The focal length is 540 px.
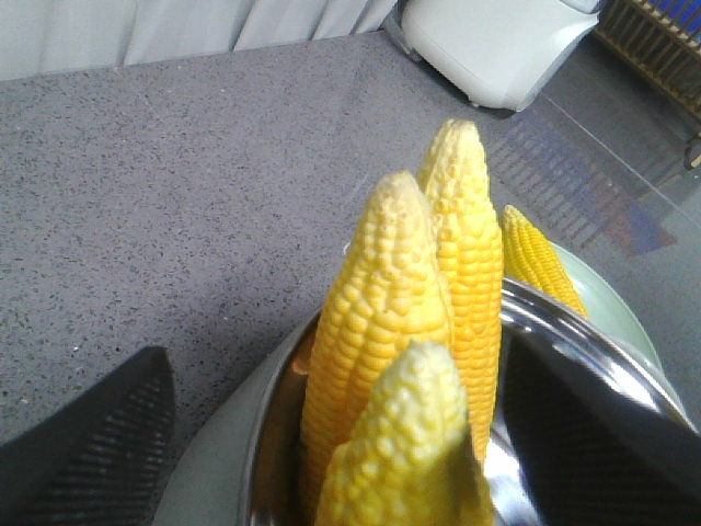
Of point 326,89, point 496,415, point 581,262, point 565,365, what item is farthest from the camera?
point 326,89

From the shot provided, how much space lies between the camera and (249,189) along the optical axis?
429mm

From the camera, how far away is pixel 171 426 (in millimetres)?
119

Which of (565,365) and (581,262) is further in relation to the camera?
(581,262)

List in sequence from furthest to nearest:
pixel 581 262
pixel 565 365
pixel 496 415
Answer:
pixel 581 262 > pixel 496 415 > pixel 565 365

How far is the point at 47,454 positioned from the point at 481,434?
169 mm

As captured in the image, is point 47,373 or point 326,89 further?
point 326,89

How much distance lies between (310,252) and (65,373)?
0.190m

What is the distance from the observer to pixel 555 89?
0.935 meters

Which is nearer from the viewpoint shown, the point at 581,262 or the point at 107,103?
the point at 107,103

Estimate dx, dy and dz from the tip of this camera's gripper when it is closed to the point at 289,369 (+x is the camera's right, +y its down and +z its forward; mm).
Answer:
(-16, 11, 53)

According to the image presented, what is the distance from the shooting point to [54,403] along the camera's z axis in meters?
0.267

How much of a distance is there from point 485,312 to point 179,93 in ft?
1.193

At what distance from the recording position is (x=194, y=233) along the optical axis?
37.5cm

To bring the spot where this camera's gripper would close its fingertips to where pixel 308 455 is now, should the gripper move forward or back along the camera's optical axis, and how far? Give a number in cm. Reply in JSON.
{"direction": "forward", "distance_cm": 3.9}

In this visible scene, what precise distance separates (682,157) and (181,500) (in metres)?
1.099

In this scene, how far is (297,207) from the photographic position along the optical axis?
17.37 inches

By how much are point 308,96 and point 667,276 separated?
0.489 m

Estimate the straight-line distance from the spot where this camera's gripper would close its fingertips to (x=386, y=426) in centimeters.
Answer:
2.0

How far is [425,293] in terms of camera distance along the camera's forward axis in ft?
0.465

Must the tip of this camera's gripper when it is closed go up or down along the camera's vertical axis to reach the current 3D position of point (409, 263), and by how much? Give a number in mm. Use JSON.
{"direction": "up", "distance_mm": 24}

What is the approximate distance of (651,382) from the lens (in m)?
0.264

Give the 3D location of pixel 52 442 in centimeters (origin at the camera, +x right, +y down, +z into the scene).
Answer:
(-4.0, 2.8, 7.7)

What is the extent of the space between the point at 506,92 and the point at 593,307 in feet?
0.992

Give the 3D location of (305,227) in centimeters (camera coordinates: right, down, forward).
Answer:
(-2.6, -1.1, 43.0)

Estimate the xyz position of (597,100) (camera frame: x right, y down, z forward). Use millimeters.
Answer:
(478, -260, 1002)

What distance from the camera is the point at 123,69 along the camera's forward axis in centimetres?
45.0
